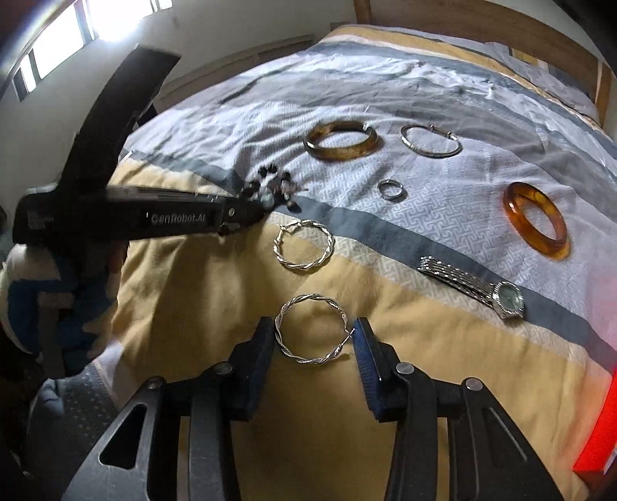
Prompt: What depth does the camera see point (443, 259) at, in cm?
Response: 13.0 cm

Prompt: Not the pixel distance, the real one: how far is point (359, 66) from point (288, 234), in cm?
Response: 59.4 cm

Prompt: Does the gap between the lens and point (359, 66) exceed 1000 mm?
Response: no

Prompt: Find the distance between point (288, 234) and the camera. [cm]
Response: 16.4 cm

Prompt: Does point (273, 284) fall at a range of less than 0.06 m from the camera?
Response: no

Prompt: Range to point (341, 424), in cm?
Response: 9.0 cm

